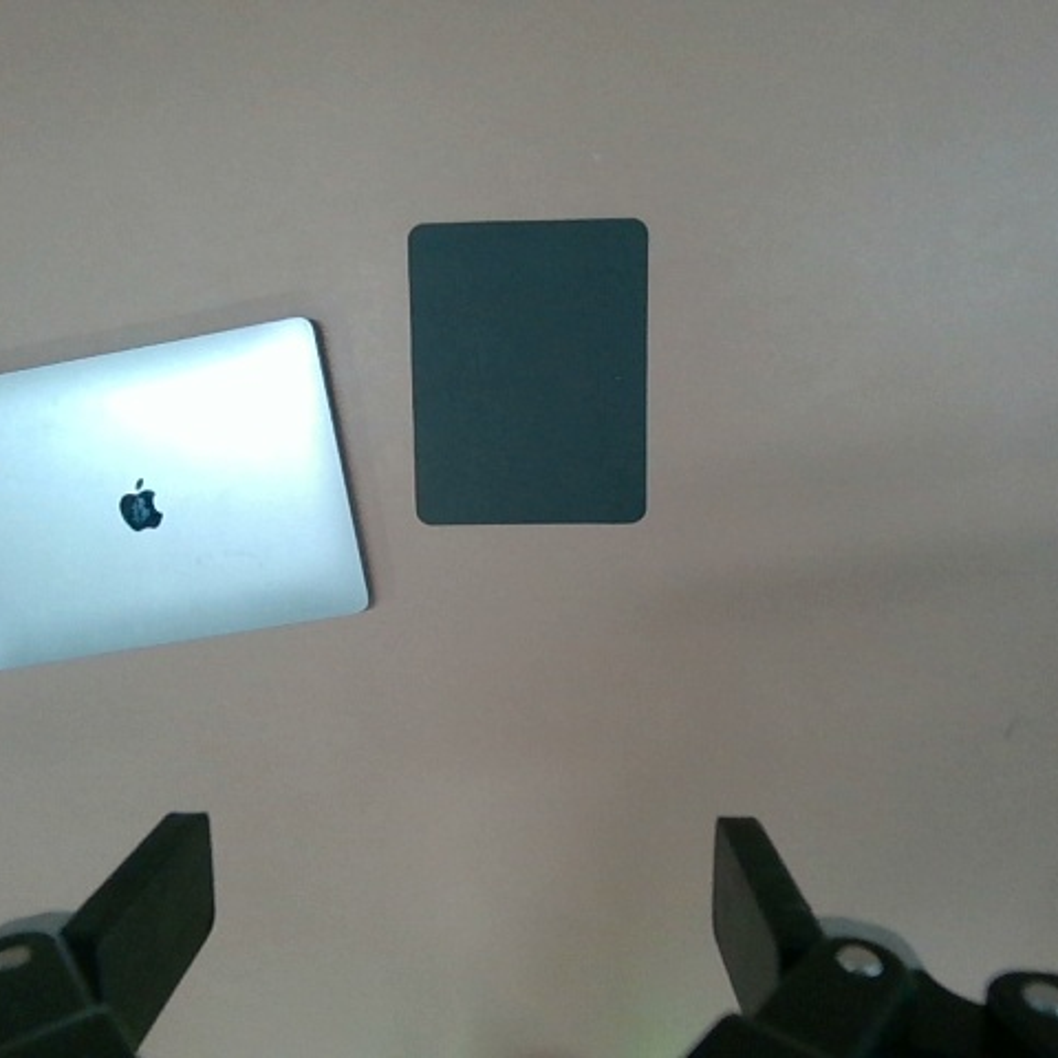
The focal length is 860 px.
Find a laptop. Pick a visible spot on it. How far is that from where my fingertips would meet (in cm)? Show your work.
Where the fingertips would meet: pixel (462, 861), depth ≈ 16.4 cm
Laptop: pixel (139, 497), depth ≈ 61.3 cm
Forward = object depth - fingertip depth = 61.3 - 16.4 = 44.9 cm
Right of the fingertips ≈ -26.1 cm
Down from the fingertips ≈ -9.2 cm
Distance = √(forward² + right² + down²) = √(44.9² + (-26.1)² + (-9.2)²) = 52.7 cm
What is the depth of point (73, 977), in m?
0.10
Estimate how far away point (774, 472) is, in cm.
60.3
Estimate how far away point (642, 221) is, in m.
0.58
